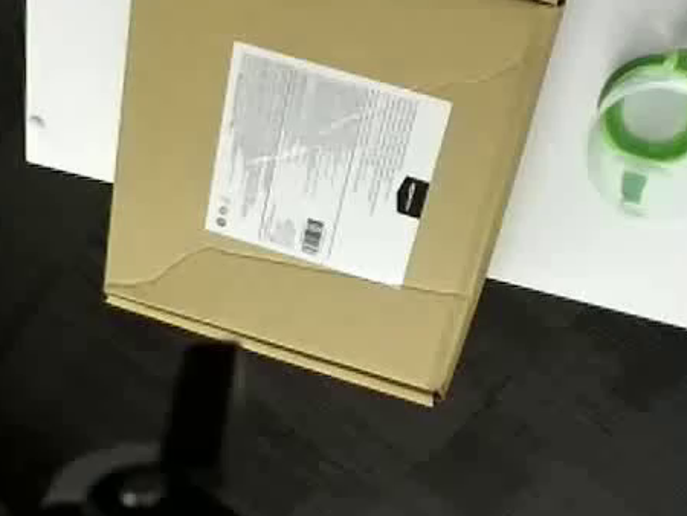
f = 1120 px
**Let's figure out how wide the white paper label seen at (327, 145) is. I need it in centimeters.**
13.8

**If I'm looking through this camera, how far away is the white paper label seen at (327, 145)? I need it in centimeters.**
71.0

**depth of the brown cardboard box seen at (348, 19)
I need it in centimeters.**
66.4

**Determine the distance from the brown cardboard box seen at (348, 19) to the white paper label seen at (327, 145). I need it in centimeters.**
8.5

